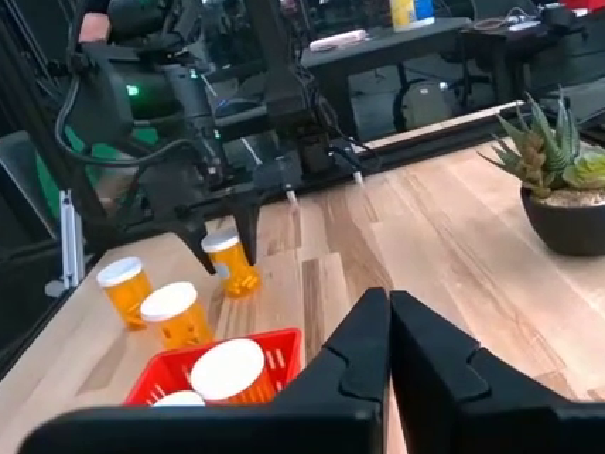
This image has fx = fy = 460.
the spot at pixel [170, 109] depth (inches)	17
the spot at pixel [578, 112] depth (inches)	123
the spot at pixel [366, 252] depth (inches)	20
